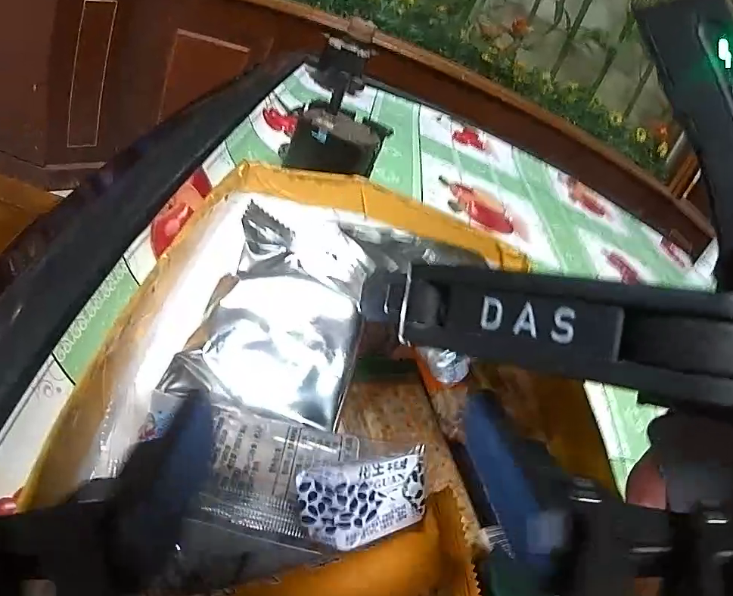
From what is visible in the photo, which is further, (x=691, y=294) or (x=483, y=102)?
(x=483, y=102)

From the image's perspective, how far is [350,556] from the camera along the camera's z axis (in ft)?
0.354

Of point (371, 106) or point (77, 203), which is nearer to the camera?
point (77, 203)

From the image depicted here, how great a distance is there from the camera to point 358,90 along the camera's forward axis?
1.744 feet

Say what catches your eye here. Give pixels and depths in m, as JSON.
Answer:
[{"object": "spotted sachet", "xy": [361, 492], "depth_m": 0.118}]

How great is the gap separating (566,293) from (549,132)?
135.8 cm

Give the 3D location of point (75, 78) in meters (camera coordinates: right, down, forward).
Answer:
(-0.851, -0.639, 1.055)

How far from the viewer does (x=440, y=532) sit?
0.401ft

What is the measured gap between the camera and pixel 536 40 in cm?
115.5

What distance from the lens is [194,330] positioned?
164 mm

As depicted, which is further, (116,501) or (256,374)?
(256,374)

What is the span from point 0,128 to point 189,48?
2.284ft

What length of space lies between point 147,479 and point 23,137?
5.064ft

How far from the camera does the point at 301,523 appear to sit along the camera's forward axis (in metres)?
0.110

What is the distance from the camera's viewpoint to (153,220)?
205 millimetres

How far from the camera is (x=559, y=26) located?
1.127 meters

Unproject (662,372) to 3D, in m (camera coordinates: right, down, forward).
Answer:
(0.053, 0.014, 0.070)

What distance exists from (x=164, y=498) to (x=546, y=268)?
37.4 cm
